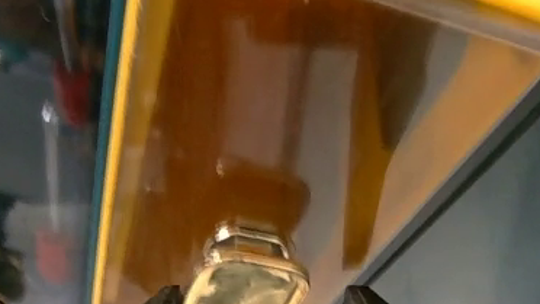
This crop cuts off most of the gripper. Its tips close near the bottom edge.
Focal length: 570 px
Camera distance of the amber drawer located at column 292, row 102? 10.1 cm
The amber drawer located at column 292, row 102, left or right of the fingertips, and how much? 0.6 cm right
